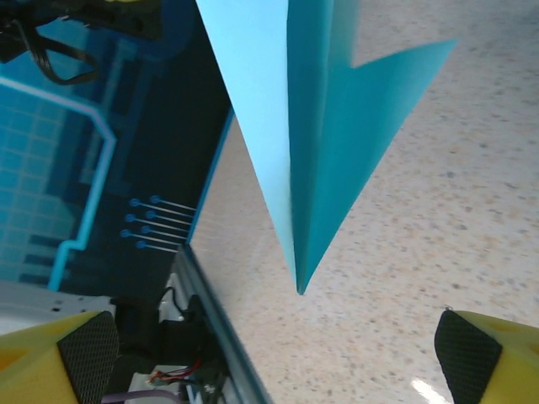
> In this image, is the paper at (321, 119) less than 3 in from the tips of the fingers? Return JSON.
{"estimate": true}
